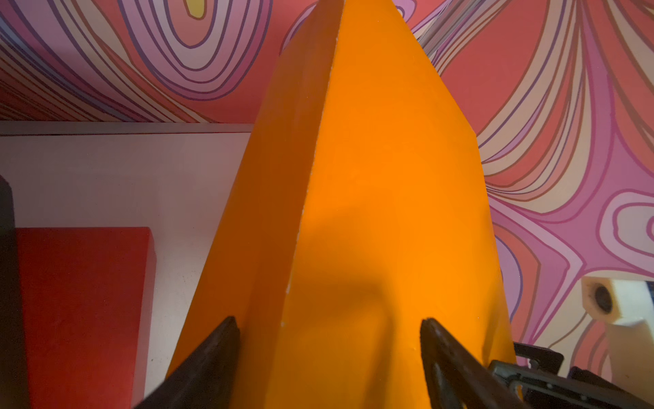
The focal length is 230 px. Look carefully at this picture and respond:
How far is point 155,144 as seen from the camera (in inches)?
15.17

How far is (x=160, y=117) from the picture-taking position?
0.41 m

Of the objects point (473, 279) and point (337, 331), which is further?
point (473, 279)

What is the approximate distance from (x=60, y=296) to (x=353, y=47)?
0.947 ft

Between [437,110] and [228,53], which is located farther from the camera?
[228,53]

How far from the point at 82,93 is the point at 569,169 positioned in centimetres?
76.8

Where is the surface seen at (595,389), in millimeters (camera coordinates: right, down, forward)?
(181, 119, 154)

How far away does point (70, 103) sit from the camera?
0.33 meters

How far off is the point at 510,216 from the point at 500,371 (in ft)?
1.29

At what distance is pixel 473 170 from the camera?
0.22m

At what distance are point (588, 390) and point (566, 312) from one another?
0.38m

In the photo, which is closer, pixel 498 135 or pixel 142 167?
pixel 142 167

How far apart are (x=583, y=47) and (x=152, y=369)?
742mm

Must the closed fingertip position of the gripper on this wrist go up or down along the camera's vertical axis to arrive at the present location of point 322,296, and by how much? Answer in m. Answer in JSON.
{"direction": "up", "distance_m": 0.020}

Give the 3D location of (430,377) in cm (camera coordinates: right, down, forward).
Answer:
(3.9, 6.2, 8.6)

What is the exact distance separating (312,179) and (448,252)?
0.353 ft

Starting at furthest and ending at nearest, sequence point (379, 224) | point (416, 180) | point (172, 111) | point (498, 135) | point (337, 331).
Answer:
point (498, 135), point (172, 111), point (416, 180), point (379, 224), point (337, 331)

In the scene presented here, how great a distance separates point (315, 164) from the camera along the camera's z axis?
0.09 m

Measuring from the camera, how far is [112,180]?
0.34 meters

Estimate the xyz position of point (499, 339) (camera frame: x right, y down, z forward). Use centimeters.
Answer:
(14.4, 10.8, 19.1)

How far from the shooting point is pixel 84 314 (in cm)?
19.2

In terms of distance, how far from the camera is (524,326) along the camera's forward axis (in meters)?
0.47

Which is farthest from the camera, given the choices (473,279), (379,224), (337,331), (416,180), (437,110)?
(437,110)

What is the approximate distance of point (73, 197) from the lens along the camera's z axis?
30.7 cm

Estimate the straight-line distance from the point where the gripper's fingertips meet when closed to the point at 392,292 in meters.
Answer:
0.03

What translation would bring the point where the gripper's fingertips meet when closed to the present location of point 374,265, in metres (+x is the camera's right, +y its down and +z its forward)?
(0.020, -0.025, 0.003)

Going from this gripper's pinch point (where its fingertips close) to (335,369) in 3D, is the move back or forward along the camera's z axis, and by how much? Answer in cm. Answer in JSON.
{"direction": "back", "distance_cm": 2.0}
